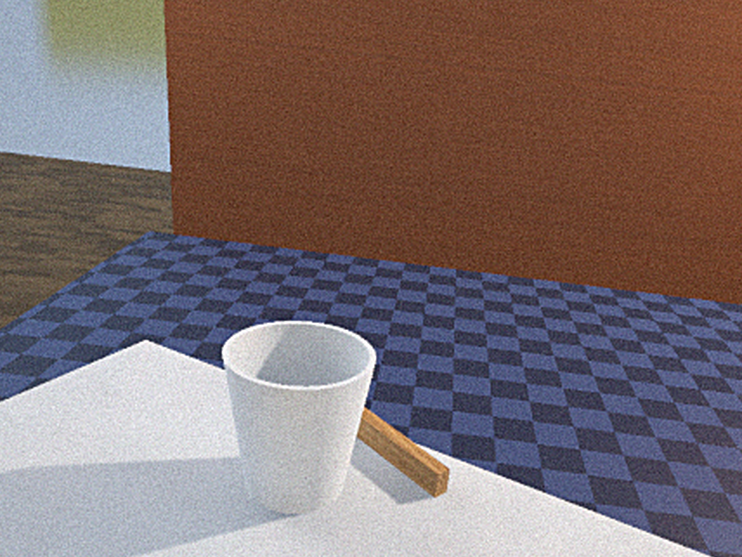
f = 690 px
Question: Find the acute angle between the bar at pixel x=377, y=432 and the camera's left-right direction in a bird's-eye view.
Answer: roughly 52 degrees

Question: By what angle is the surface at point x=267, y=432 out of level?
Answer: roughly 82 degrees

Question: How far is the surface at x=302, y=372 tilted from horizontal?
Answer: roughly 81 degrees

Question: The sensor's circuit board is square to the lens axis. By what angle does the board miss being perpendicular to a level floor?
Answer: roughly 20 degrees

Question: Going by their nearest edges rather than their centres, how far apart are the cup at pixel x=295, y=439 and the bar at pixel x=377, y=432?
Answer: roughly 3 centimetres

